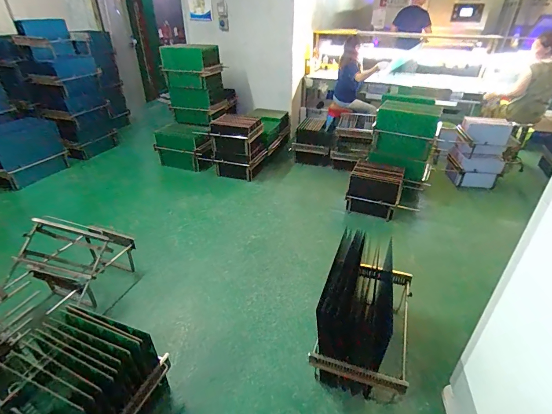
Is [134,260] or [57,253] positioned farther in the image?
[134,260]

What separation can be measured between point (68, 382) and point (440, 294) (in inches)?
79.29

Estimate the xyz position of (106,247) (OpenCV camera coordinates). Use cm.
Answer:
(-111.5, 26.8, 212.4)

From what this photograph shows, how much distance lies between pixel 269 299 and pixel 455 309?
1152mm

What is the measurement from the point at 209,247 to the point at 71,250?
36.48 inches

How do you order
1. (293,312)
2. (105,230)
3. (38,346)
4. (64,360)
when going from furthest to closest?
(105,230)
(293,312)
(38,346)
(64,360)

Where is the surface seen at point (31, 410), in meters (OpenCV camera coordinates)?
(-1.018, 0.853, 1.361)

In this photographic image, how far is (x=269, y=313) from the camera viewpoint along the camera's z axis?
198.8cm

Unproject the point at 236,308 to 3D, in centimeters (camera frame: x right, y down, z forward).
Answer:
(-25.3, 65.8, 206.1)

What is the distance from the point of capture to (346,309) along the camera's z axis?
1413 mm

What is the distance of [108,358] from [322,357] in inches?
36.07

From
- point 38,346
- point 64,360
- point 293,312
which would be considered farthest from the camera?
point 293,312

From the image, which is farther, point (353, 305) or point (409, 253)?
point (409, 253)

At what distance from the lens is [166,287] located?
2.213 m

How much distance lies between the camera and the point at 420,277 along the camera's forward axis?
2.145m

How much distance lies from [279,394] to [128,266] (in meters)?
1.418

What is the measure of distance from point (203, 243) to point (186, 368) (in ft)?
3.556

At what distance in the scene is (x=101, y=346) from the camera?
135.5cm

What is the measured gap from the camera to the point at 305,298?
2068mm

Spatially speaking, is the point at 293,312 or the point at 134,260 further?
the point at 134,260

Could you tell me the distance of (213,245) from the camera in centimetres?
261.7

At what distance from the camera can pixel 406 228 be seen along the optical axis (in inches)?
107.15

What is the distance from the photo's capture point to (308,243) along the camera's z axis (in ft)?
8.518
